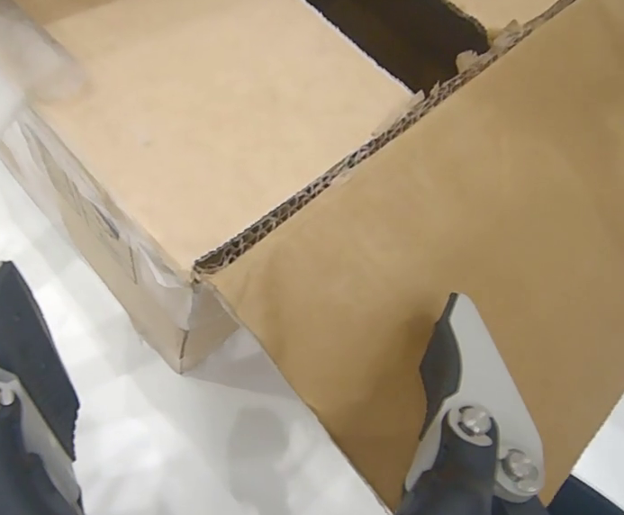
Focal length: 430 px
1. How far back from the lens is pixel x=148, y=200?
~11.8cm
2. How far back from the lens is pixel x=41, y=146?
~14.0cm
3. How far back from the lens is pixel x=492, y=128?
~17.2cm
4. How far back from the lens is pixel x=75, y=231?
~20.7cm
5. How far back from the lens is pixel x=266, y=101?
~15.0cm
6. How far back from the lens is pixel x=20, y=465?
~6.0cm
